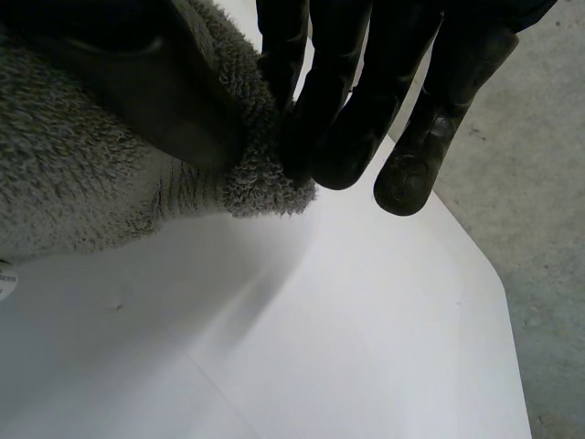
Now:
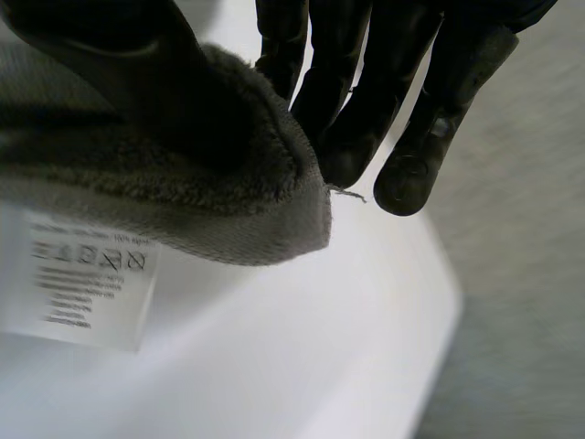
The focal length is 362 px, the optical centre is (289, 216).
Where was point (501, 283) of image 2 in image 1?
[532, 251]
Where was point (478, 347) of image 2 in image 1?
[522, 323]
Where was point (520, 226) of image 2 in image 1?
[540, 189]
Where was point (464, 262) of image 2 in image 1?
[491, 239]
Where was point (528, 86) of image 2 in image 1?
[520, 51]
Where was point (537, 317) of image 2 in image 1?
[577, 277]
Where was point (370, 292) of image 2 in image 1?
[435, 286]
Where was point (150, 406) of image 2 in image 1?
out of view
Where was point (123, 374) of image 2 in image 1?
out of view
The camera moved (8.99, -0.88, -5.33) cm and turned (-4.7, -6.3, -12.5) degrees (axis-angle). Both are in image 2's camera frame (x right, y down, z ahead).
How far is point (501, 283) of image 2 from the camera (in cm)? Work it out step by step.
Same point in image 1: (532, 251)
Lens distortion: small
With the camera's turn undone = (532, 251) rotated by (4.7, 6.3, 12.5) degrees = (580, 283)
Parallax in x = 580 - 501 = 79 px
Pixels from centre = 580 - 289 = 291 px
Depth = (focal length · move right - pixels from centre · move ahead) / parallax = (362 · 8.99 - 291 · (-5.33)) / 79 = (3254.38 - (-1551.03)) / 79 = 4805.41 / 79 = 60.8 cm
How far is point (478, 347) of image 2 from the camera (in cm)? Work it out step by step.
Same point in image 1: (522, 323)
Lens distortion: small
With the camera's turn undone = (522, 323) rotated by (4.7, 6.3, 12.5) degrees = (547, 353)
Parallax in x = 547 - 478 = 69 px
Pixels from centre = 547 - 289 = 258 px
Depth = (focal length · move right - pixels from centre · move ahead) / parallax = (362 · 8.99 - 258 · (-5.33)) / 69 = (3254.38 - (-1375.14)) / 69 = 4629.52 / 69 = 67.1 cm
